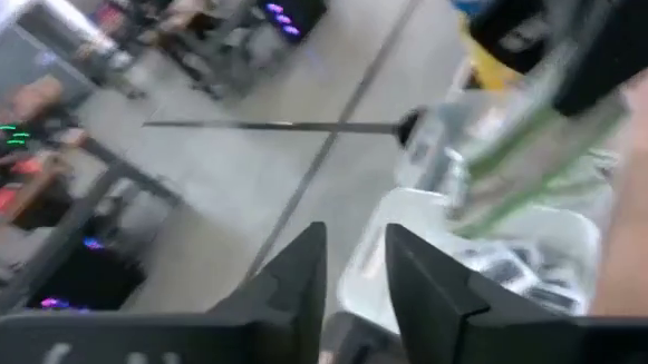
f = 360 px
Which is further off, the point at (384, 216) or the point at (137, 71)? The point at (137, 71).
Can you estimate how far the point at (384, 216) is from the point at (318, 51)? 9.4 ft.
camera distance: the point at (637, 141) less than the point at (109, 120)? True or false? True.
